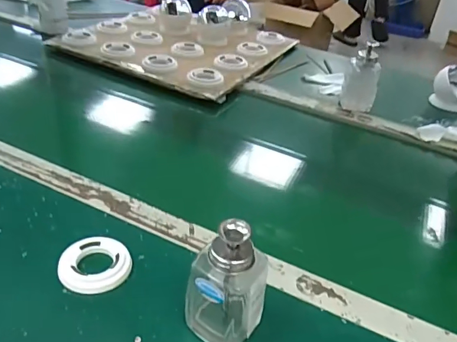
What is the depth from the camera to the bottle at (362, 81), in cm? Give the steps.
Edges: (370, 42), (353, 111)
True span across the view ≈ 13.7 cm
Span in pixels = √((370 − 353)² + (111 − 42)²) = 71 px
Focal length ≈ 450 px
Depth = focal length × true span ÷ span in pixels = 450 × 13.7 ÷ 71 = 86.8 cm
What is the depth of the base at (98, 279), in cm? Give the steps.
Edges: (57, 265), (132, 265)
True span across the view ≈ 7.8 cm
Span in pixels = 132 − 57 = 75 px
Depth = focal length × true span ÷ span in pixels = 450 × 7.8 ÷ 75 = 46.8 cm
